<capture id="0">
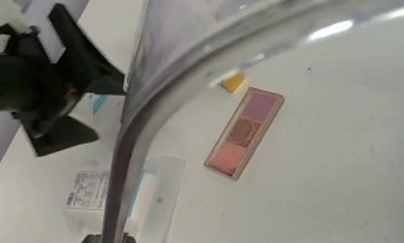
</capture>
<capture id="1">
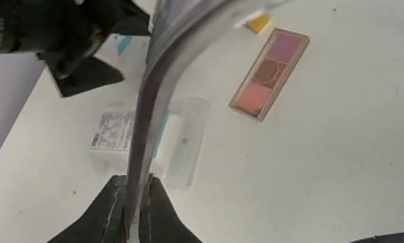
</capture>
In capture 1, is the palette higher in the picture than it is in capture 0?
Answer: yes
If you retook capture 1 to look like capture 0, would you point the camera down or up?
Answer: up
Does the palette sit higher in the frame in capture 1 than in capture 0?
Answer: yes
